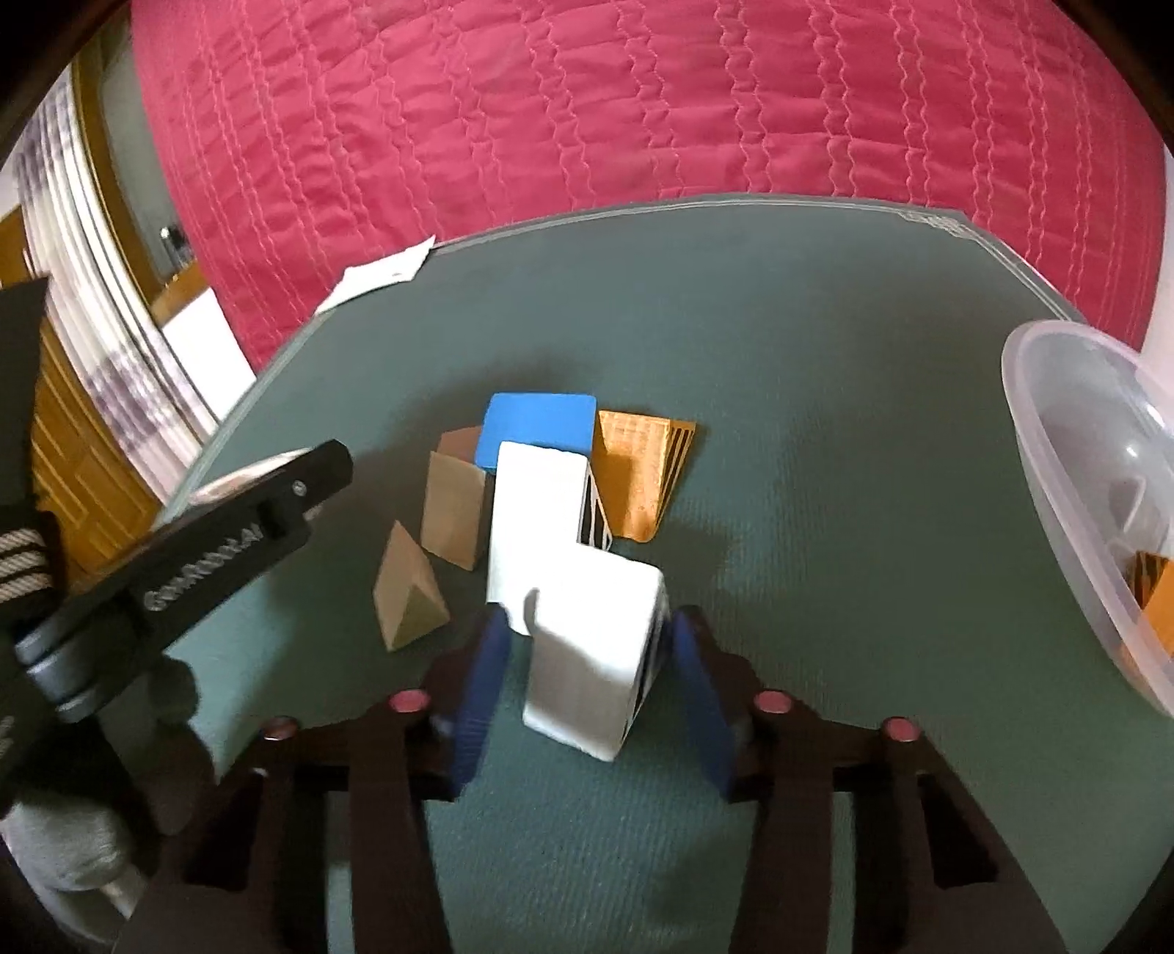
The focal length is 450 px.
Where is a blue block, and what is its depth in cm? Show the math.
Pixel: (560, 422)
Endpoints: (482, 432), (594, 433)
Size in pixels = √((594 − 482)² + (433 − 432)²) = 112 px
Real size ≈ 3.8 cm
Distance = focal length × real size / size in pixels = 450 × 3.8 / 112 = 15.3 cm
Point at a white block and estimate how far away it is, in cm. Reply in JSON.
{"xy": [596, 610], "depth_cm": 10.4}
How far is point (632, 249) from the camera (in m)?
0.32
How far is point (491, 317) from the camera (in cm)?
29.0
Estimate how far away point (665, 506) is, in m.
0.16
